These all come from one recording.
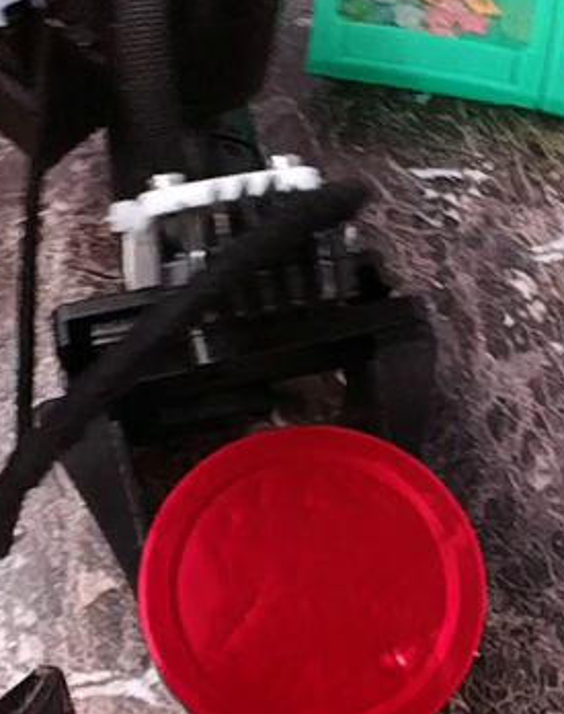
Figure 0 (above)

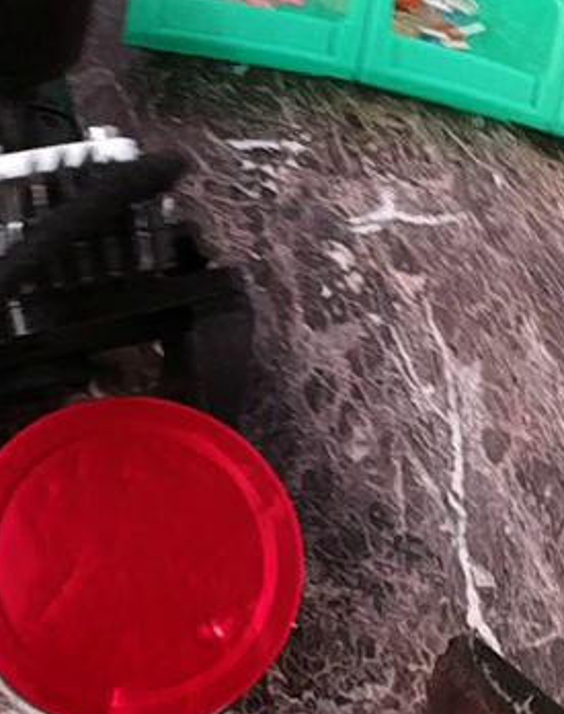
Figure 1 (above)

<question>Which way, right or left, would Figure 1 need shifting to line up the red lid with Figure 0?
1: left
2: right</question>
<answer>2: right</answer>
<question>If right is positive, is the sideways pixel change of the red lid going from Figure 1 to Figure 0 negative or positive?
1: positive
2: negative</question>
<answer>1: positive</answer>
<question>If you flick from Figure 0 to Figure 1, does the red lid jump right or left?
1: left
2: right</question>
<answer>1: left</answer>
